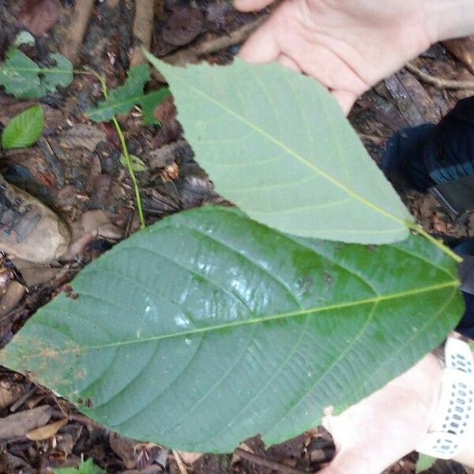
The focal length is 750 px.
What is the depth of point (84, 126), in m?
0.723
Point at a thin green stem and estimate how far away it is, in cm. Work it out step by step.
Position in the image: (123, 145)
Endpoints: (95, 71), (144, 227)
Size in the image = sqrt((144 - 95)^2 + (227 - 71)^2) = 164 px
Physical size ≈ 15.7 cm
Distance from the camera = focal length * physical size / size in the image = 750 * 15.7 / 164 = 71.8 cm
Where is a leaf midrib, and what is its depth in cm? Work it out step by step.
Position in the image: (250, 322)
Endpoints: (28, 354), (458, 284)
Size in the image = sqrt((458 - 28)^2 + (354 - 284)^2) = 436 px
Physical size ≈ 26.9 cm
Distance from the camera = focal length * physical size / size in the image = 750 * 26.9 / 436 = 46.3 cm
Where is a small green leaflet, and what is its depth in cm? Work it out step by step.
Position in the image: (284, 152)
Endpoints: (148, 53), (404, 238)
Size in the image = sqrt((404 - 148)^2 + (238 - 53)^2) = 316 px
Physical size ≈ 18.7 cm
Distance from the camera = focal length * physical size / size in the image = 750 * 18.7 / 316 = 44.4 cm
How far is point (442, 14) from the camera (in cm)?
60.2
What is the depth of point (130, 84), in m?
0.707
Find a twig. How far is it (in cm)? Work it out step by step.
Position in the image: (214, 44)
Endpoints: (166, 62), (265, 18)
Size in the image = sqrt((265 - 166)^2 + (62 - 18)^2) = 108 px
Physical size ≈ 10.8 cm
Distance from the camera = focal length * physical size / size in the image = 750 * 10.8 / 108 = 75.0 cm
